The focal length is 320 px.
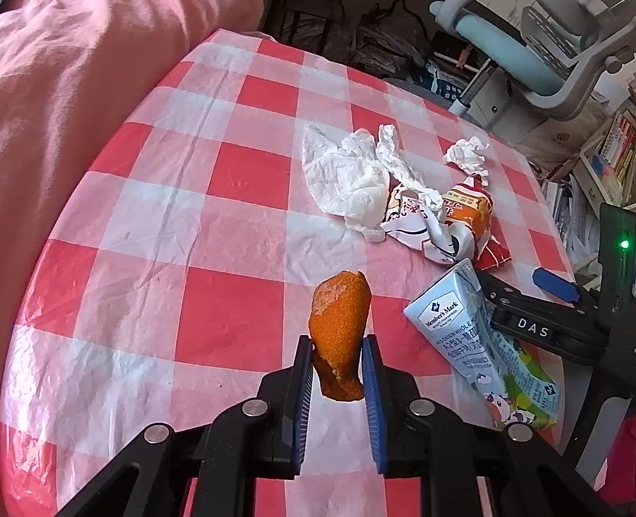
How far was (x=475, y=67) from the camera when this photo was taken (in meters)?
1.204

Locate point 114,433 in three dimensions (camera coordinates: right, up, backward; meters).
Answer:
(-0.095, -0.079, -0.112)

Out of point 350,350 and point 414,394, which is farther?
point 350,350

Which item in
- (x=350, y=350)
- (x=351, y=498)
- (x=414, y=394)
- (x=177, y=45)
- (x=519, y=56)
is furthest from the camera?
(x=519, y=56)

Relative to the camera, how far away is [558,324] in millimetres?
156

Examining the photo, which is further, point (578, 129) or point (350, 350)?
point (578, 129)

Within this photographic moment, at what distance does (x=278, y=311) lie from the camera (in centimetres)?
17.8

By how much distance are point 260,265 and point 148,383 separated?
92mm

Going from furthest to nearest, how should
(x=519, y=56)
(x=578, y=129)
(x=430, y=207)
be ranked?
(x=578, y=129), (x=519, y=56), (x=430, y=207)

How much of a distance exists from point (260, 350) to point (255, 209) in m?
0.092

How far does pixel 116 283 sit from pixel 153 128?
127 mm

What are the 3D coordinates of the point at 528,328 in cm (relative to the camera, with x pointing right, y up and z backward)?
(13.3, -4.4, -17.0)

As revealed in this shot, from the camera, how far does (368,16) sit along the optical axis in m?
1.154

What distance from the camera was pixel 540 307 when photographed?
0.175 metres

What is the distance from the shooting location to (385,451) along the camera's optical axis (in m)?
0.065

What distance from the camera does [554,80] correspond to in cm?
49.5

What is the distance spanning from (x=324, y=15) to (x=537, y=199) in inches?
46.78

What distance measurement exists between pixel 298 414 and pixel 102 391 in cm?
10.9

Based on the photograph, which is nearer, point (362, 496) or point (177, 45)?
point (362, 496)

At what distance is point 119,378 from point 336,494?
122mm

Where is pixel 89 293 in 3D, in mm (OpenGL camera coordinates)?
(-121, -18, -140)

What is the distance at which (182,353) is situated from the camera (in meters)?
0.147

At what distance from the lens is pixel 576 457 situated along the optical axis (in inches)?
5.79
